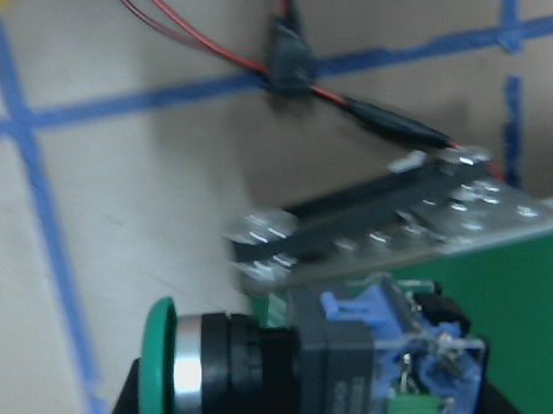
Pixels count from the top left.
Question: Depth ordering question: pixel (x=458, y=388) in front of pixel (x=122, y=314) relative to the camera? Yes or no?
Answer: yes

Question: Tell me the distance from the camera to pixel (x=57, y=170).
Answer: about 27.5 cm

Question: Need depth of pixel (x=218, y=219) from the camera.
Answer: about 29.7 cm

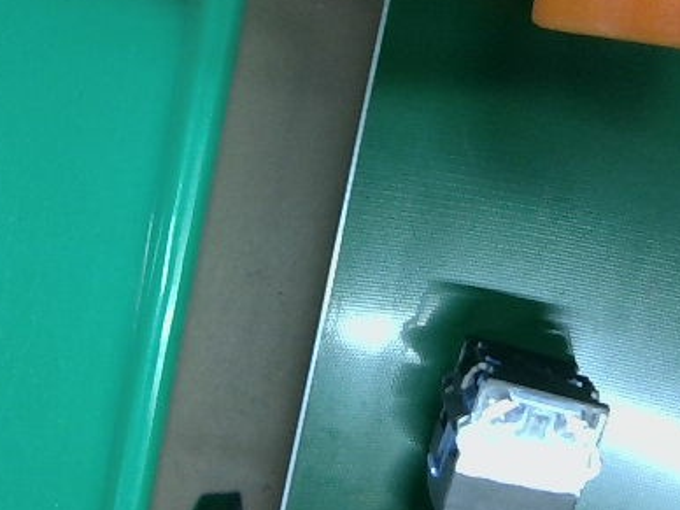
Question: Tell me the distance from the camera to pixel (x=484, y=265).
Answer: about 20.4 cm

Question: Need depth of pixel (x=79, y=479) from the camera.
Answer: about 30.6 cm

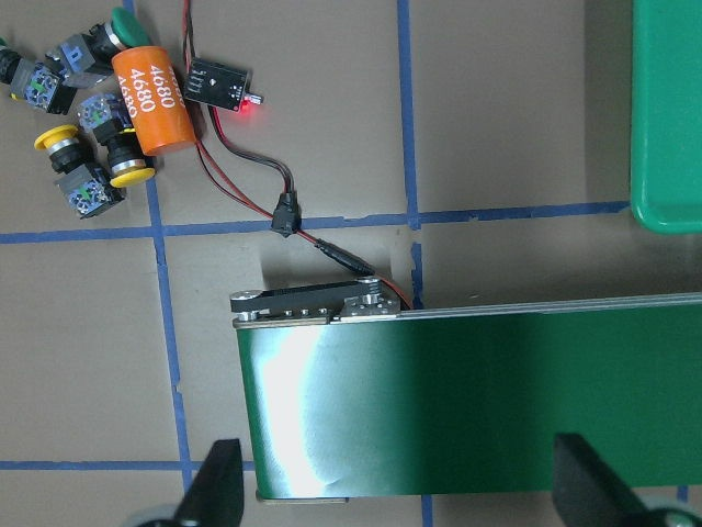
Question: Tell me the distance from the camera to pixel (x=155, y=503).
Answer: about 52.8 cm

Question: Need depth of pixel (x=409, y=118) from the camera.
Answer: about 44.2 cm

